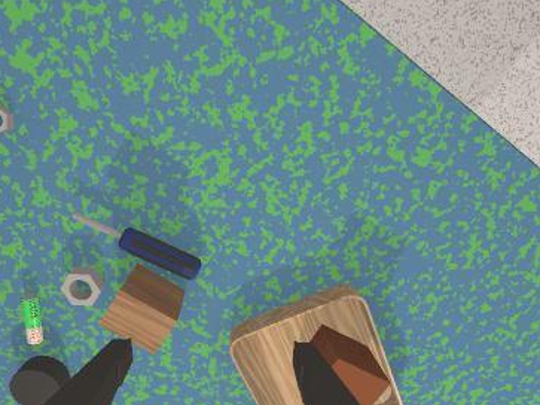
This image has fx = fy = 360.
what depth is the block seen at (145, 308) at
In inches, please. 10.7 inches
Determine whether the battery seen at (31, 317) is positioned at a distance of less than 8.3 inches from the camera. No
Say how far the cap seen at (37, 381) is from the battery seen at (31, 317). In inches, please. 2.7 inches
Depth to the cap seen at (37, 381), please. In inches, please. 12.3 inches
Distance from the tray seen at (274, 358) to the screwdriver seen at (149, 249)? In inches, please. 6.9 inches
